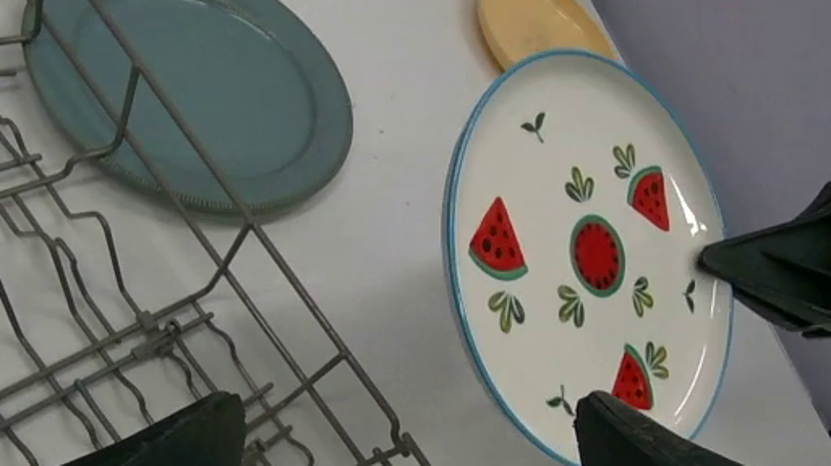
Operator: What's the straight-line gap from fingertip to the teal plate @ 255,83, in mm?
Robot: Roughly 397 mm.
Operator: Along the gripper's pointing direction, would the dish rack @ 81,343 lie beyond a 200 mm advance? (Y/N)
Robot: N
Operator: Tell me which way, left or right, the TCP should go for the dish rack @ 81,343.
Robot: Left, I think.
